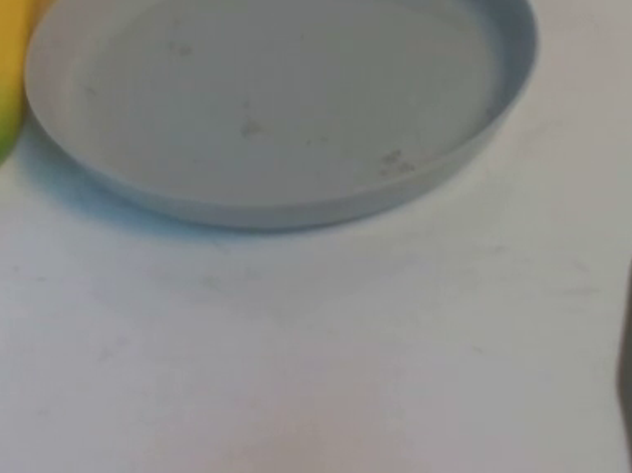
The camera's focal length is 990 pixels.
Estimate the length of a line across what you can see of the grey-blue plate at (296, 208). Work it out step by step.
Real span ≈ 17.8 cm
Edge pixels: (27, 70), (532, 70)
Span in pixels = 532 - 27 = 505 px
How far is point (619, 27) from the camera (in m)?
0.39
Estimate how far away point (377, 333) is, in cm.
27.8
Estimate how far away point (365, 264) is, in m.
0.30
